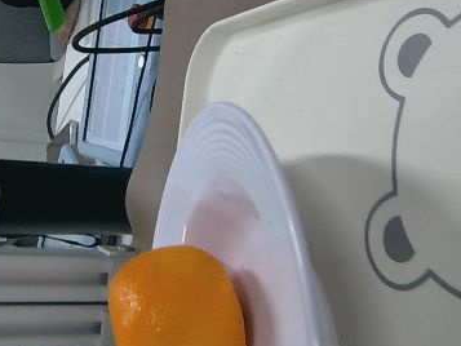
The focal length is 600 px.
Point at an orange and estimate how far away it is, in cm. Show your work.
Location: (177, 320)
Edges: (115, 341), (243, 319)
Size in the image = sqrt((243 - 115)^2 + (341 - 319)^2) = 130 px
True size ≈ 5.2 cm
Depth = focal length * true size / size in the image = 600 * 5.2 / 130 = 24.0 cm
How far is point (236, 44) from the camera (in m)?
0.35
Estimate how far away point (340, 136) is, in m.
0.26
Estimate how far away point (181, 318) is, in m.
0.23
